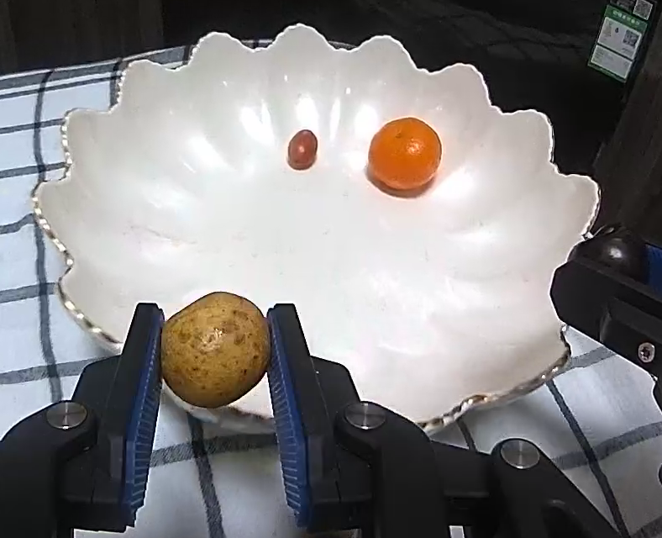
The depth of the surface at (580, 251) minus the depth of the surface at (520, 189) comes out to -16.2 centimetres.
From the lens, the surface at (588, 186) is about 25.6 centimetres away.
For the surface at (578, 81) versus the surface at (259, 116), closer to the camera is the surface at (259, 116).
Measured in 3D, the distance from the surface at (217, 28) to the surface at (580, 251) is 61.5 centimetres.
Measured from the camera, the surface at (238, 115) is 32.9 centimetres away.
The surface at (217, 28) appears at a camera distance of 61.8 centimetres.
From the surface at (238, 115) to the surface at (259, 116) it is 1.5 centimetres.
